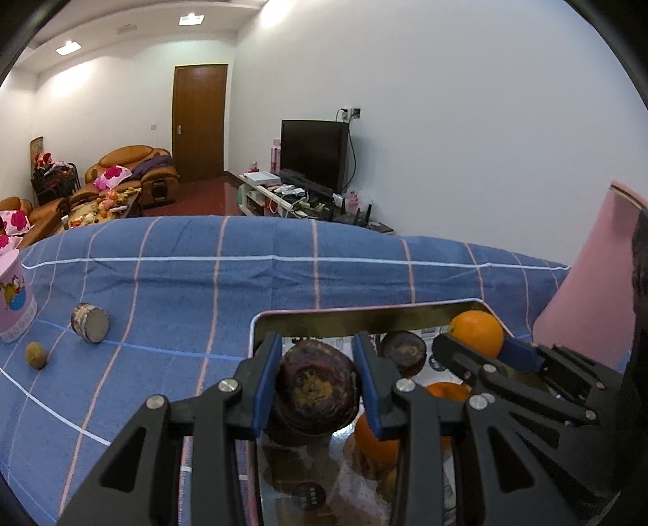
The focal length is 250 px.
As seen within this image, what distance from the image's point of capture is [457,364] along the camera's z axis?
111mm

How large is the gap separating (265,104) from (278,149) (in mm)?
871

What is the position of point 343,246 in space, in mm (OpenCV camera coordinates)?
(25, -28, 228)

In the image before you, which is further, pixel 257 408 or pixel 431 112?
pixel 431 112

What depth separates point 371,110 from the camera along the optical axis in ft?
3.924

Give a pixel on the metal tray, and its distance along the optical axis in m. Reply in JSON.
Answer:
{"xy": [365, 313], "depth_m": 0.178}

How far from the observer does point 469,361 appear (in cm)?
10.6

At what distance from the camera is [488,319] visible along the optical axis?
0.403ft

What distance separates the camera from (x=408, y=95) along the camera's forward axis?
962 millimetres

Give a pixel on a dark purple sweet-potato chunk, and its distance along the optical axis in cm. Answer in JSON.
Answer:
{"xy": [318, 391], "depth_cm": 8.9}

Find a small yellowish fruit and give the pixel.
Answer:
(35,354)

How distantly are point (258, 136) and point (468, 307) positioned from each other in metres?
3.017

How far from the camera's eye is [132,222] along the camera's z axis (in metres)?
0.228

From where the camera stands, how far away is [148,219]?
235 mm

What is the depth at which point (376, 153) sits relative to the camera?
1.277 m

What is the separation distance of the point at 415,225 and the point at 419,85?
2.492 feet

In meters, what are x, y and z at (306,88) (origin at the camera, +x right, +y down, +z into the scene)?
(-0.079, -1.542, 1.609)

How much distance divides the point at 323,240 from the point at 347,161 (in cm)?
143.0

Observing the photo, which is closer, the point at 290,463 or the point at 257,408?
the point at 257,408

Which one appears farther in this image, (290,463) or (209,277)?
(209,277)

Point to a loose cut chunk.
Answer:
[89,323]
